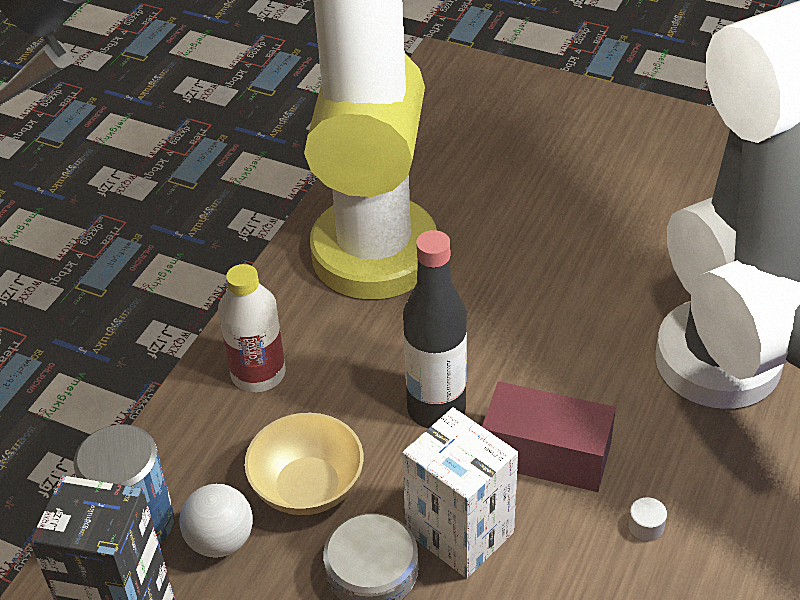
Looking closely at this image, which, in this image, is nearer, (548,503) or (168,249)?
(548,503)

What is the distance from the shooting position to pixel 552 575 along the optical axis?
3.992 ft

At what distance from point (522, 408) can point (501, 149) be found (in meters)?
0.456

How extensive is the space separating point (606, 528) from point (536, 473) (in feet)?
0.281

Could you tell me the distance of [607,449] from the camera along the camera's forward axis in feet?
4.203

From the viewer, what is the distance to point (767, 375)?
1.327 metres

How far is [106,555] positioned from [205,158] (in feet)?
6.368

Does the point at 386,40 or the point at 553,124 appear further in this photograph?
the point at 553,124

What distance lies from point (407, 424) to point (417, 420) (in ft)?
0.038

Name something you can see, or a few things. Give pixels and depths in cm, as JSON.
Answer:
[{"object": "box", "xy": [460, 491], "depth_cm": 113.2}, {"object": "can", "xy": [371, 558], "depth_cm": 119.5}]

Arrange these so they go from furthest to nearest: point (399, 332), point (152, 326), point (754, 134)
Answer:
point (152, 326) → point (399, 332) → point (754, 134)

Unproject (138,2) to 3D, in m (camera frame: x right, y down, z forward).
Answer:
(-0.648, -0.738, 3.314)

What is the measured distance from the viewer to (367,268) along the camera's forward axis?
4.752 feet

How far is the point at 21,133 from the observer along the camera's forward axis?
117.02 inches

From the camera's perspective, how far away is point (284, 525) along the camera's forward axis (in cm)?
126.4

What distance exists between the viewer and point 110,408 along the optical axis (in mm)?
2417

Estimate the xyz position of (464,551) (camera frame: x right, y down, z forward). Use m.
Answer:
(0.057, 0.223, 1.188)

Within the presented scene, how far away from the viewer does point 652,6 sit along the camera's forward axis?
323.2 centimetres
